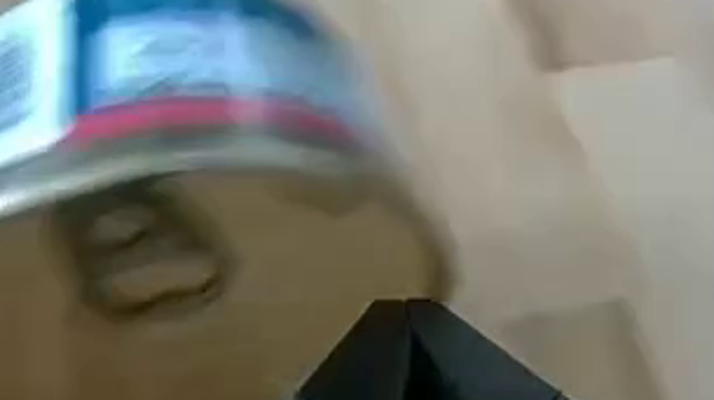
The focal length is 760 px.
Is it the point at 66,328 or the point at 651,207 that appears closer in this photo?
the point at 66,328

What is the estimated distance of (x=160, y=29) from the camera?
100 mm

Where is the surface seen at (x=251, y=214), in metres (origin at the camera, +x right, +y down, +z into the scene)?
(-0.013, 0.002, 0.095)

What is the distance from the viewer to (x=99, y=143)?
87mm

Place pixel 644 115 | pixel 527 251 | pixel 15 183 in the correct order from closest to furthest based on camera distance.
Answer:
1. pixel 15 183
2. pixel 527 251
3. pixel 644 115

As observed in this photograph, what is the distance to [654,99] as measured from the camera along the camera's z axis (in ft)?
0.706

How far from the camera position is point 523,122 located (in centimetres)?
20.6

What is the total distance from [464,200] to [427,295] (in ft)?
0.254

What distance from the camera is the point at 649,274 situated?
183mm

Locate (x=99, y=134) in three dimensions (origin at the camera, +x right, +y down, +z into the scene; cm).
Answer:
(-3.0, -0.8, 8.8)

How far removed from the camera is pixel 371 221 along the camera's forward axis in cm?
10.2

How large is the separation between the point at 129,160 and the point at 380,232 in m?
0.036

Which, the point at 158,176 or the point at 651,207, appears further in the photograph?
the point at 651,207

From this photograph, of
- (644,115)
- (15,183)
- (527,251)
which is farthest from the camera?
(644,115)

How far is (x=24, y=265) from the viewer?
3.59 inches

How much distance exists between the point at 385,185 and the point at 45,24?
51 mm

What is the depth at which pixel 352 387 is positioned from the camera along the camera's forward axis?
0.076 meters

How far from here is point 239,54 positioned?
0.328ft

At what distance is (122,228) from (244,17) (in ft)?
0.116

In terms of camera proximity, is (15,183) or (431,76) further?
(431,76)

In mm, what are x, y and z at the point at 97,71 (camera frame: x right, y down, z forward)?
(-33, -16, 94)

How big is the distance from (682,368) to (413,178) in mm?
76

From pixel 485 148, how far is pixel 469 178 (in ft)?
0.037
